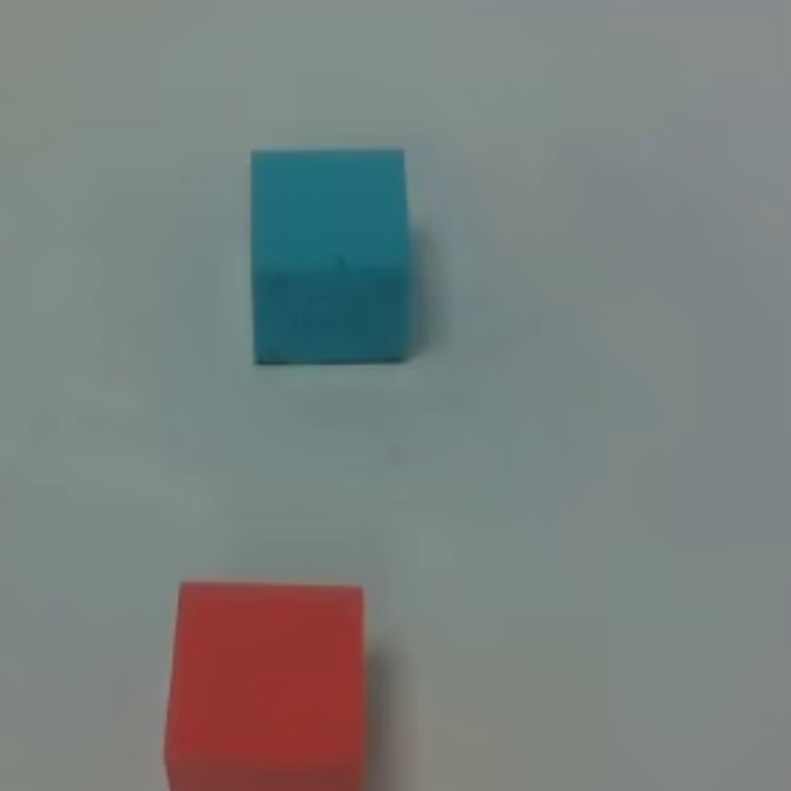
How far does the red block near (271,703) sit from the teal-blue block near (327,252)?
0.118 m
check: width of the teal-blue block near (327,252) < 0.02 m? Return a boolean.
False
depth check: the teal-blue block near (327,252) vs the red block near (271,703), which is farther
The teal-blue block
